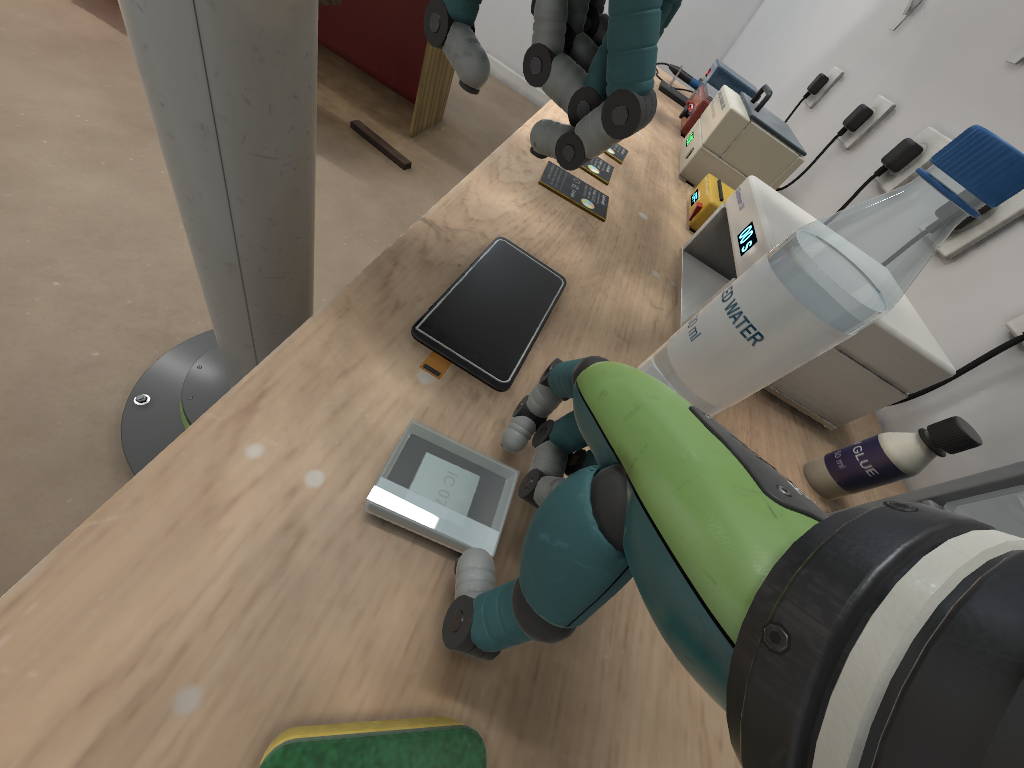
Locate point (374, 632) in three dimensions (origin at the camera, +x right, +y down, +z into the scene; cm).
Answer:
(-5.4, 9.8, 15.1)

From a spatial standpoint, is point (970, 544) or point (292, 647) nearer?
point (970, 544)

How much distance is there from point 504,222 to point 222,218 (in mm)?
337

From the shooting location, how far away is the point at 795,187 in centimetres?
88.0

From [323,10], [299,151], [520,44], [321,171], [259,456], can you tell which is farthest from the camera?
[520,44]

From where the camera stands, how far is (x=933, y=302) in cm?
46.4

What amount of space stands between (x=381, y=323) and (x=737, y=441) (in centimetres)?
19.8

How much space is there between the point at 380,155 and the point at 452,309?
1847mm

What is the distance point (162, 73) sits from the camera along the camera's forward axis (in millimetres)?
330

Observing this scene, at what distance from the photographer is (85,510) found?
28.35 inches

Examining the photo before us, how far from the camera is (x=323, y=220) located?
1367 millimetres

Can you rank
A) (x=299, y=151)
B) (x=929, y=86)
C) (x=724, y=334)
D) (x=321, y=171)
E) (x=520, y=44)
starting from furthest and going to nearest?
(x=520, y=44) → (x=321, y=171) → (x=929, y=86) → (x=299, y=151) → (x=724, y=334)

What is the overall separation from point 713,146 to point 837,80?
0.72 metres

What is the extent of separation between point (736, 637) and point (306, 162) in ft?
1.81

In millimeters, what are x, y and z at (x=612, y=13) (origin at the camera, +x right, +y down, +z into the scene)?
(33, -121, 125)

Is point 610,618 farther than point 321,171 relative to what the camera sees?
No

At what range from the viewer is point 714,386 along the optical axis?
24.7cm

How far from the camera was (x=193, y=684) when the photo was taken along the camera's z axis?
0.409ft

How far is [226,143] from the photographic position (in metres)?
0.37

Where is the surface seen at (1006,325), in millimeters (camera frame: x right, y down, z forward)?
(488, -58, 378)

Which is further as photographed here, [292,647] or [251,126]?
[251,126]

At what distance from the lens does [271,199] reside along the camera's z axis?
435mm

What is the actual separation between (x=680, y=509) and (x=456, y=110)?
2.79 m
